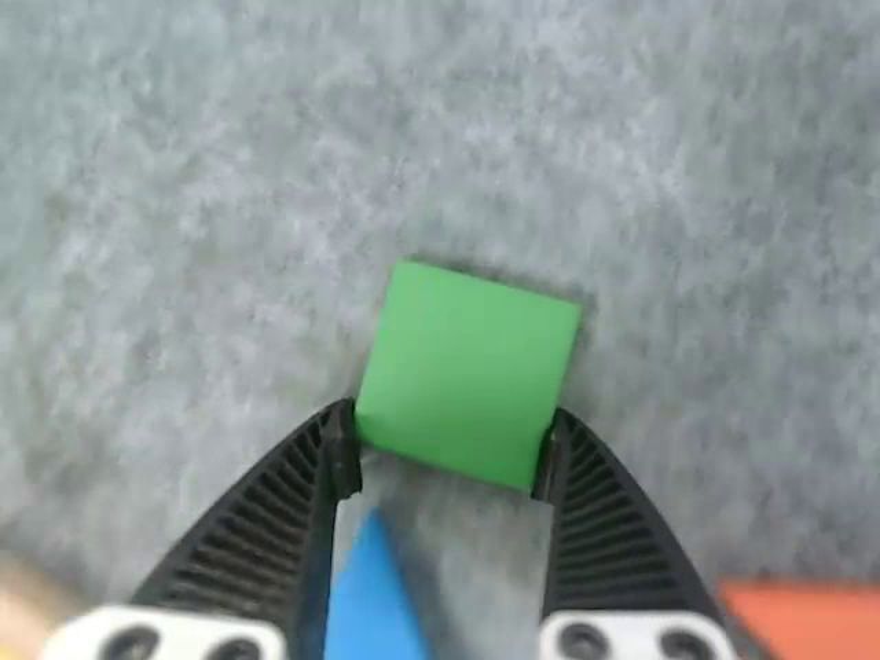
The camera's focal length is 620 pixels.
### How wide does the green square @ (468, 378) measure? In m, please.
About 0.035 metres

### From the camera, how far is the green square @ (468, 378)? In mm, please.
About 114 millimetres

